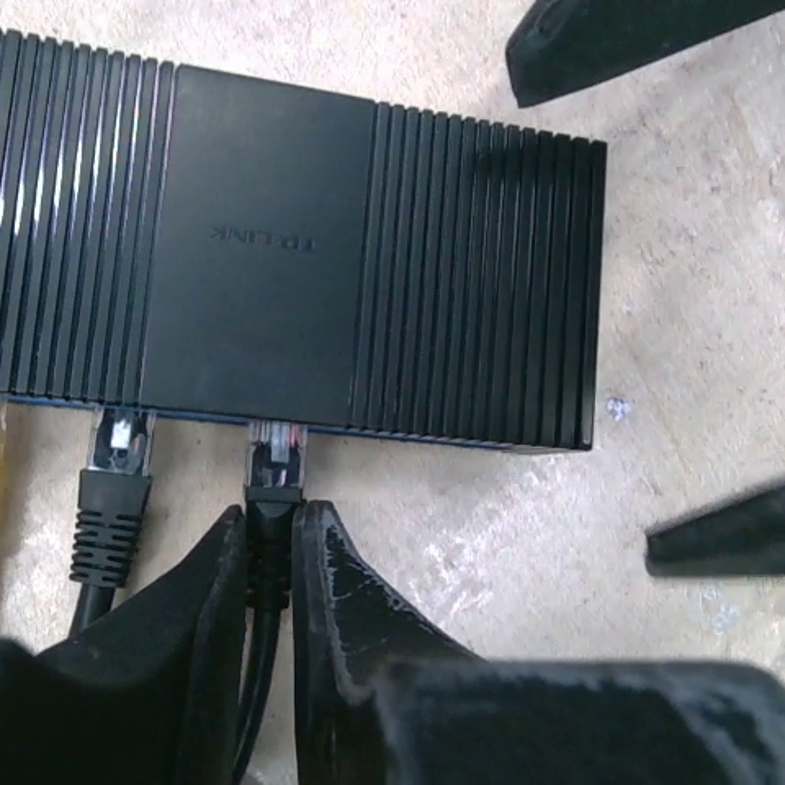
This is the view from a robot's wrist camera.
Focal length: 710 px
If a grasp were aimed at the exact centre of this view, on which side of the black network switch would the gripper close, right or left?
right
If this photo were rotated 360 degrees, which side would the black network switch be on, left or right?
left
